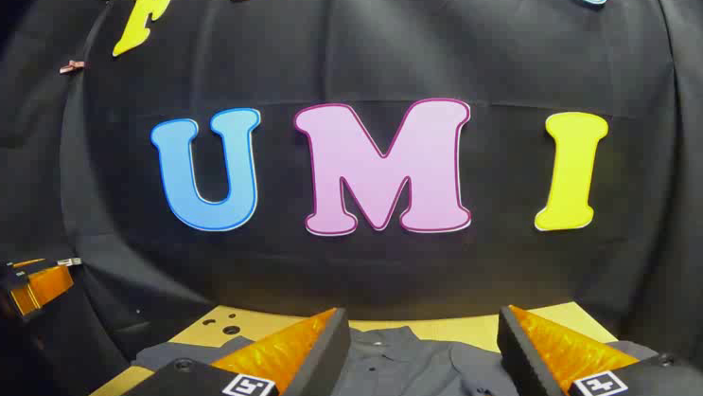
**Question:** Taking depth into account, what's the distance between the point at <219, 37> and the light wooden table at <473, 327>?
**Answer:** Approx. 98.6 centimeters

**Question:** closer one? the light wooden table at <473, 327> / the point at <377, 142>
**Answer:** The point at <377, 142>

**Question:** Camera distance of the point at <190, 257>?
**Answer:** Approx. 70.8 centimeters

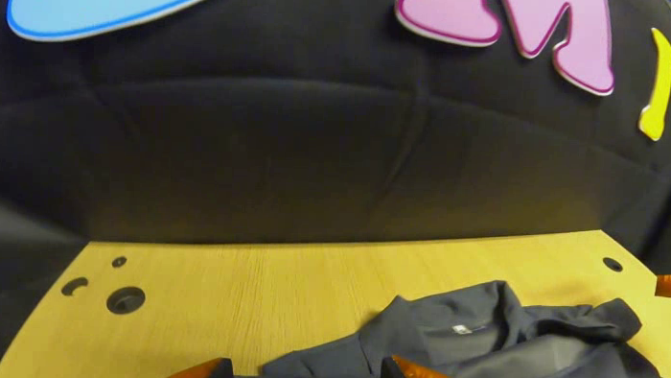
**Question:** Taking depth into account, what's the distance between the garment at <462, 355> and the point at <100, 224>?
**Answer:** Approx. 48.5 centimeters

**Question:** closer one? the garment at <462, 355> / the point at <137, 372>
**Answer:** The point at <137, 372>

**Question:** Camera distance of the point at <316, 33>?
**Answer:** Approx. 23.8 centimeters

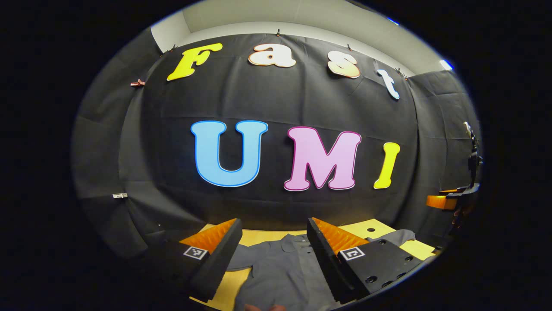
**Question:** Taking depth into account, what's the distance between the point at <220, 135> and the point at <238, 109>?
**Answer:** Approx. 14.6 centimeters

**Question:** Camera distance of the point at <299, 133>?
**Answer:** Approx. 55.1 centimeters

